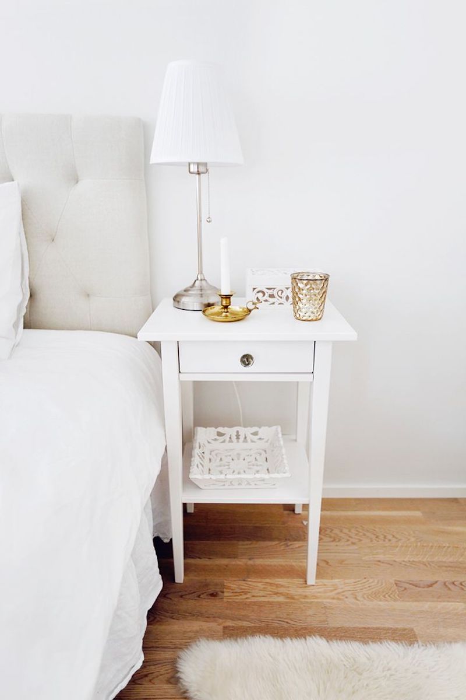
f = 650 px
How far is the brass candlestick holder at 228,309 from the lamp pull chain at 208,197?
about 0.35 m
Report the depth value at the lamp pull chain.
about 1.62 m
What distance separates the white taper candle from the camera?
about 1.37 m
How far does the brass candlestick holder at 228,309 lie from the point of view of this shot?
about 1.43 m
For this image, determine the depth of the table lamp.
about 1.35 m
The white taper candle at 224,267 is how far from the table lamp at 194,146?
about 0.26 m
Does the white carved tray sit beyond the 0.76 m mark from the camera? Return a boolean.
true
